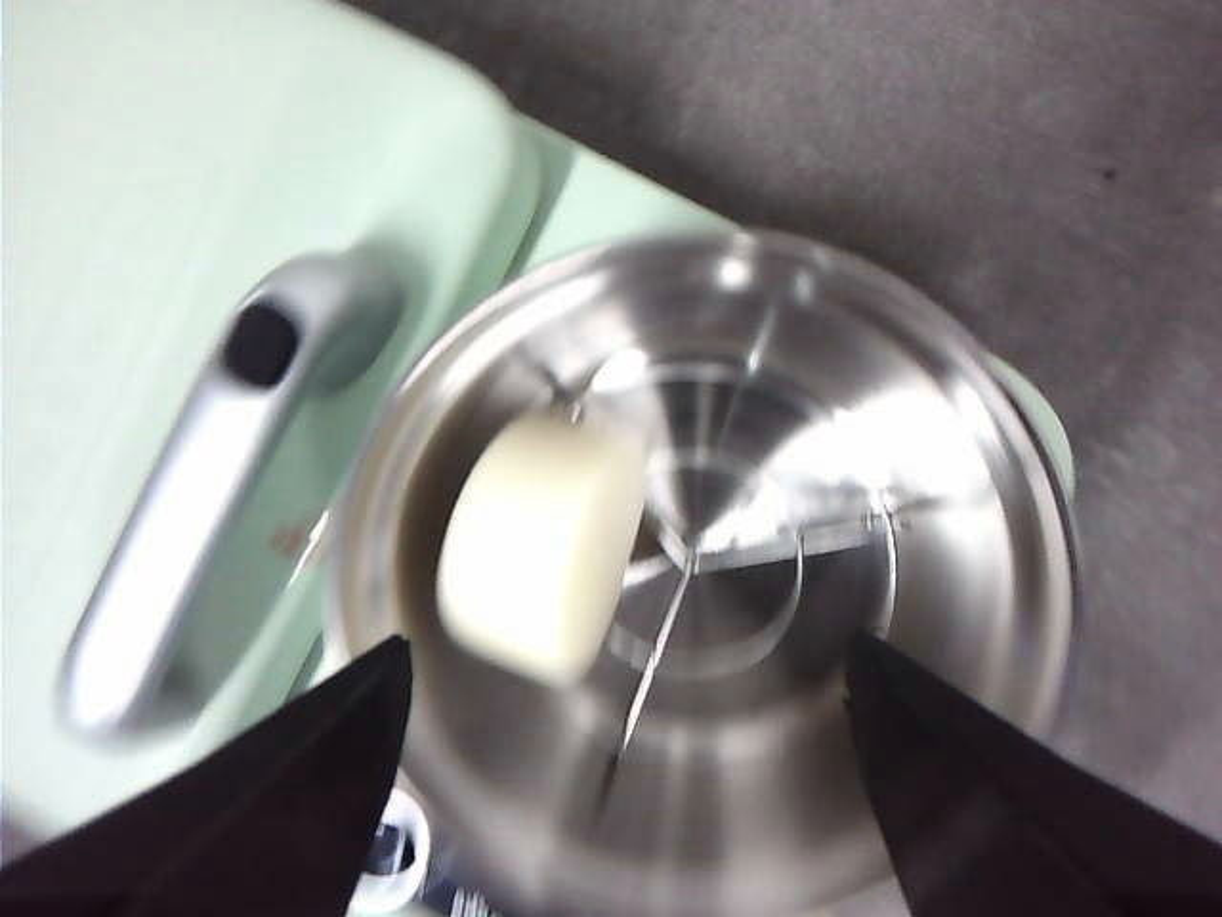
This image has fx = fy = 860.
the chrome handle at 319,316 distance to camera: 188 millimetres.
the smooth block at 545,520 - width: 41 millimetres.
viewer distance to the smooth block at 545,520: 184 millimetres.
